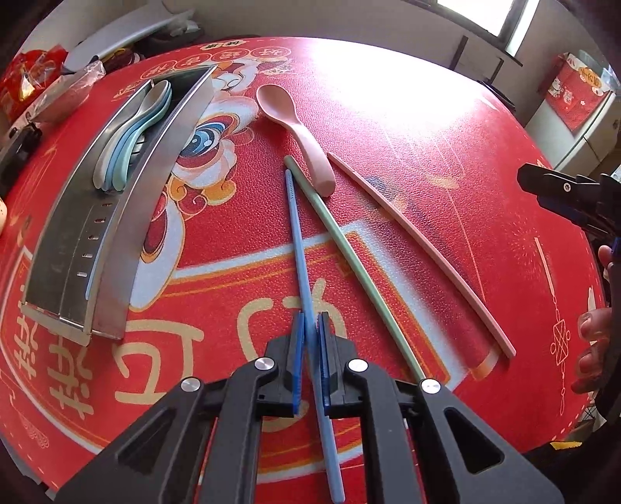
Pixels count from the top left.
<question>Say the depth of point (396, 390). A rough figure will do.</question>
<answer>0.07 meters</answer>
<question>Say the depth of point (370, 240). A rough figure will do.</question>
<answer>0.16 meters</answer>
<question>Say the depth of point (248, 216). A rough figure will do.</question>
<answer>0.15 meters</answer>
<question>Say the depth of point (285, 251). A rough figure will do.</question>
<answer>0.15 meters</answer>
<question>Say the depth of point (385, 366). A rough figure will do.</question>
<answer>0.12 meters</answer>
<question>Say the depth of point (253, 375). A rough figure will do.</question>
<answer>0.07 meters</answer>
